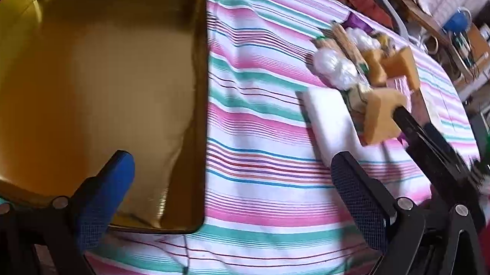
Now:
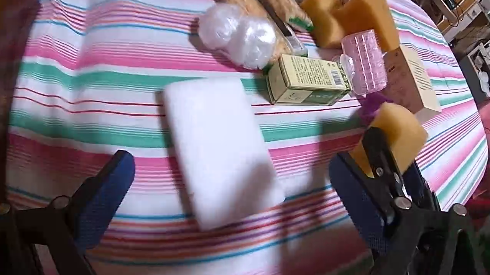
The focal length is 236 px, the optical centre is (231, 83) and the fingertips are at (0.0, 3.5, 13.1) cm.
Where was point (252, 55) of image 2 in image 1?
[343, 81]
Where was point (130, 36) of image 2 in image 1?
[275, 55]
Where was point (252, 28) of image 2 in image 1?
[345, 65]
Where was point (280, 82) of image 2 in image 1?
[358, 98]
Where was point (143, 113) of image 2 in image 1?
[291, 101]
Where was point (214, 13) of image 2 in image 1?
[323, 52]
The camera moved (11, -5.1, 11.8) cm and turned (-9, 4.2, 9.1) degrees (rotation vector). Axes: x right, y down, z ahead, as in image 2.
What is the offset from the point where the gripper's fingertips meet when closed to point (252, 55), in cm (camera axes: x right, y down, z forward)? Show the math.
In image 1: (343, 81)
Lens distortion: too large to triangulate
Estimated depth ≈ 18.6 cm
Right of the camera = (x - centre x) * depth / focal length = (252 - 231) * 18.6 / 236 = 1.7 cm
Down from the camera = (y - centre y) * depth / focal length = (55 - 83) * 18.6 / 236 = -2.2 cm
Offset = (right, down, depth) - fingertips = (1.7, -2.2, 18.6) - (0.0, 3.5, 13.1) = (1.7, -5.7, 5.5) cm
Would closing now pinch that exact spot? no
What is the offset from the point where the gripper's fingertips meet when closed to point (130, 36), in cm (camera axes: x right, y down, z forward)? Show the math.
In image 1: (275, 55)
Lens distortion: too large to triangulate
Estimated depth ≈ 18.5 cm
Right of the camera ≈ -8.6 cm
Down from the camera ≈ -4.0 cm
Offset = (right, down, depth) - fingertips = (-8.6, -4.0, 18.5) - (0.0, 3.5, 13.1) = (-8.6, -7.5, 5.4) cm
Would closing now pinch that exact spot? no
